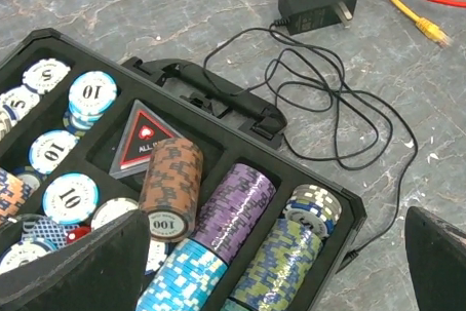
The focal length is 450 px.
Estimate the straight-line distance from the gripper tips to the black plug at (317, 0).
0.359 m
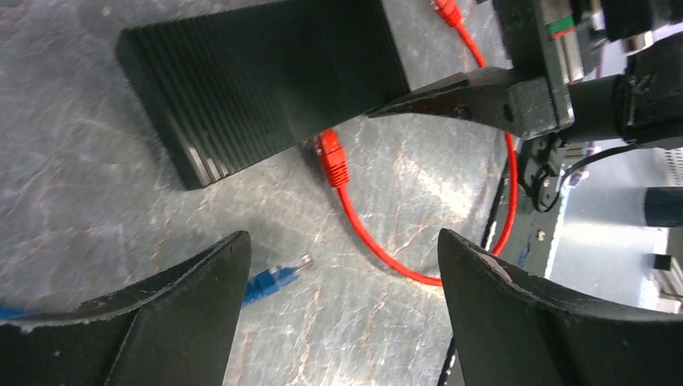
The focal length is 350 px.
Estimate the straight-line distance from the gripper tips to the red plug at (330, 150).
0.063 m
